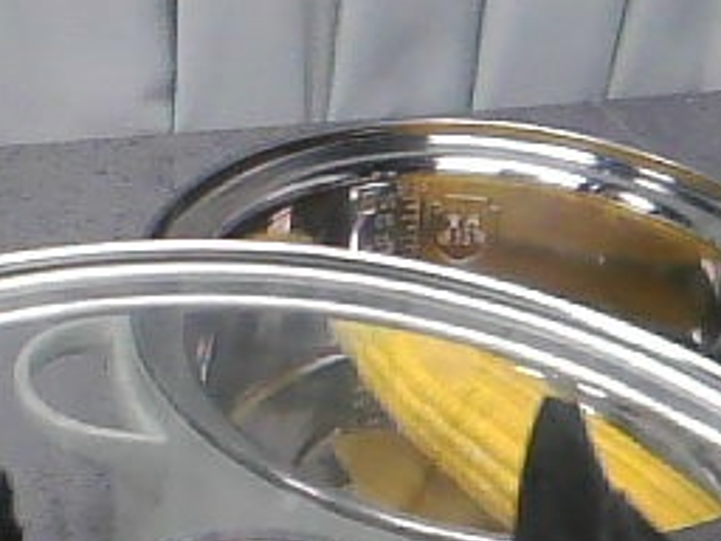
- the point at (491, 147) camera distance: 527 millimeters.
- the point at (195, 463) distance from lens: 416 millimeters.
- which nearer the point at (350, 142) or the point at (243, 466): The point at (243, 466).
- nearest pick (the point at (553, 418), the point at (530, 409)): The point at (553, 418).
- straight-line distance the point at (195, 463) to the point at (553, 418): 301 millimeters.
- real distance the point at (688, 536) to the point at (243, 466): 121 millimeters.
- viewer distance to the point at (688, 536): 341 millimeters.
